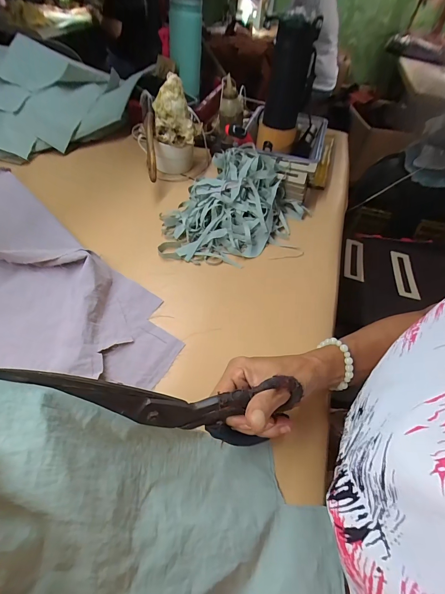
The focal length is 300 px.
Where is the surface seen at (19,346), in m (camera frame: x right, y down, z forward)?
(-0.237, 0.058, 0.348)

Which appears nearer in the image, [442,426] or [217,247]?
[442,426]

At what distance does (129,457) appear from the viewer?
219mm

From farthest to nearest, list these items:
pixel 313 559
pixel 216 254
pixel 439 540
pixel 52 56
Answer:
pixel 52 56 > pixel 216 254 > pixel 313 559 > pixel 439 540

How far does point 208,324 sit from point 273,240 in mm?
198

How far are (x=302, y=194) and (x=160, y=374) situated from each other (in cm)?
39.9

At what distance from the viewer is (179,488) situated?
0.771ft

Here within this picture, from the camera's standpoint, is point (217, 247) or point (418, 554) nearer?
point (418, 554)

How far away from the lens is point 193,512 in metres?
0.23

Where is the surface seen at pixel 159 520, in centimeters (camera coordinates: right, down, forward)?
(-4.5, 15.9, 21.2)

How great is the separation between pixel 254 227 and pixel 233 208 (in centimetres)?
4.5

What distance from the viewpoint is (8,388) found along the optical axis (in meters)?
0.18

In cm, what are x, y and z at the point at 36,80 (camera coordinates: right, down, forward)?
(-36.9, -42.9, 59.2)

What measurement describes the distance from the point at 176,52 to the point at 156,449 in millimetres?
832

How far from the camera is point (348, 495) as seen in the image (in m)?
0.21

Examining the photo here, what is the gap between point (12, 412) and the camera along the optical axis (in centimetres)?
17.3

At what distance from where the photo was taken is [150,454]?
23.2cm

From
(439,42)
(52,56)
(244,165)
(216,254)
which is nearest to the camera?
(216,254)

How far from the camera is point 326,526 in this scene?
0.26 m

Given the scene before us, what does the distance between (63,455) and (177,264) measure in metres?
0.31

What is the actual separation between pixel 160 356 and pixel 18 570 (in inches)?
8.29

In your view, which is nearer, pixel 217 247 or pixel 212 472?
pixel 212 472

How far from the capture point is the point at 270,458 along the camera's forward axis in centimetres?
29.2
